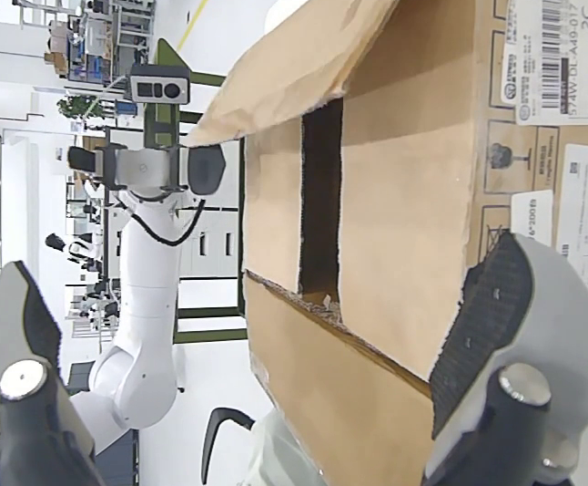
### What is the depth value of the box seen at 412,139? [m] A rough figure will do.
0.23 m, roughly.

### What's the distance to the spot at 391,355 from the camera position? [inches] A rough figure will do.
Approximately 10 in.

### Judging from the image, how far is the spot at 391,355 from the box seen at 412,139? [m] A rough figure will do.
I'd say 0.12 m.

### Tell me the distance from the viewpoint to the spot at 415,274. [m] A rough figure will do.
I'd estimate 0.23 m.

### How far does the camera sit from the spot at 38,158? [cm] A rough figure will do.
About 616 cm from the camera.

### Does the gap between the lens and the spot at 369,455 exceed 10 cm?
Yes

